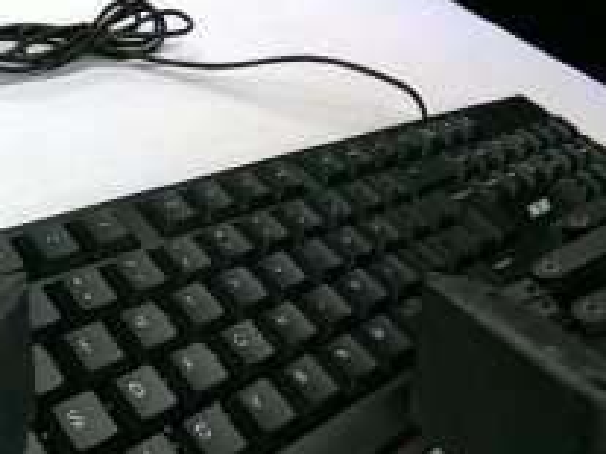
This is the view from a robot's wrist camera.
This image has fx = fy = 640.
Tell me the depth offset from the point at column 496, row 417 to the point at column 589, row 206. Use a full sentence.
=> From the viewpoint, the point at column 589, row 206 is farther than the point at column 496, row 417 by approximately 0.137 meters.
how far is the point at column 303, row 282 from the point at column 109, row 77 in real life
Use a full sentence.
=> Between the point at column 109, row 77 and the point at column 303, row 282, the distance is 0.173 meters.
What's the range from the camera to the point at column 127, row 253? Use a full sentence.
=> Relative to the camera, the point at column 127, row 253 sits at a depth of 0.203 meters.
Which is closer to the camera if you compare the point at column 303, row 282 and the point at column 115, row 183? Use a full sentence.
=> For the point at column 303, row 282 versus the point at column 115, row 183, closer to the camera is the point at column 303, row 282.
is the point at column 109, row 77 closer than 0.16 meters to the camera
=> no
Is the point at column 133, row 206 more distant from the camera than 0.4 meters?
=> no
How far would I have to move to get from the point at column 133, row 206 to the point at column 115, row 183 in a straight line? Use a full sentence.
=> The point at column 115, row 183 lies at a distance from the point at column 133, row 206 of about 0.045 meters.
